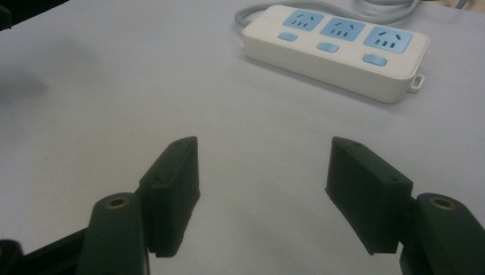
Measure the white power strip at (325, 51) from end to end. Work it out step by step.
Physical size: about 15.9 cm
Edges: (243, 34), (416, 70)
Apparent size = sqrt((416 - 243)^2 + (70 - 34)^2) = 177 px
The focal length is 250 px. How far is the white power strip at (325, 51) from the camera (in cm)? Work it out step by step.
Distance = focal length * physical size / apparent size = 250 * 15.9 / 177 = 22.5 cm
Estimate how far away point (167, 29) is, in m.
0.34
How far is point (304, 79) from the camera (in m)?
0.25
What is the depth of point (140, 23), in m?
0.36
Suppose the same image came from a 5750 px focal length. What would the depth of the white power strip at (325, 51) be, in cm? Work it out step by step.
Distance = focal length * physical size / apparent size = 5750 * 15.9 / 177 = 516.5 cm
